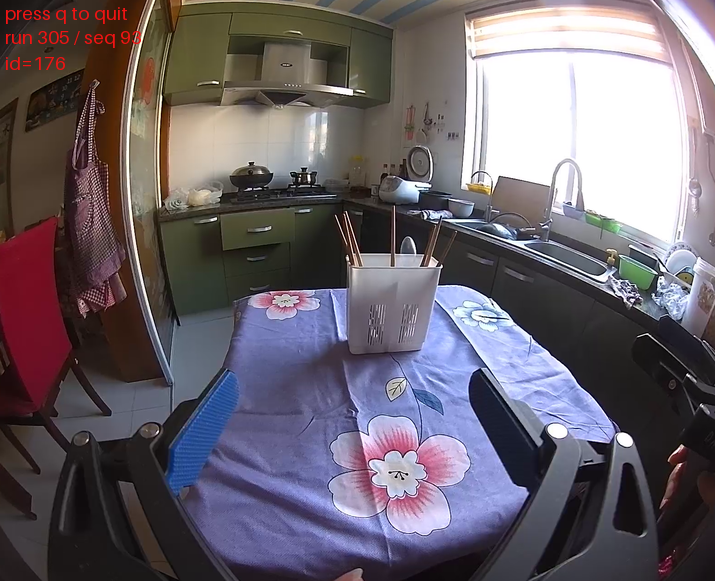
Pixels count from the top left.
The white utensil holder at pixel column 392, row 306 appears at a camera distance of 43cm.
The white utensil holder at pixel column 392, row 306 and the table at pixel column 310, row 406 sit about 19cm from each other.
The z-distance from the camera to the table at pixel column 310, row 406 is 35cm.
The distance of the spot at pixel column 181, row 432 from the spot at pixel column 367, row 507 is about 25cm.
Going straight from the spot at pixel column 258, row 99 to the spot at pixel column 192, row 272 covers 140cm.
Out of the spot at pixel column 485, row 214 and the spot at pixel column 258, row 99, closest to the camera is the spot at pixel column 485, row 214.
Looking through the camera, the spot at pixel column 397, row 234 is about 148cm away.
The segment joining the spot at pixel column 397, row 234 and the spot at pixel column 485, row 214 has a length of 55cm.
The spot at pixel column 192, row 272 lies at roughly 162cm from the camera.
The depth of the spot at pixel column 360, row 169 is 242cm.
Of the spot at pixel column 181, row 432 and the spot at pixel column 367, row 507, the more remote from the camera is the spot at pixel column 367, row 507.
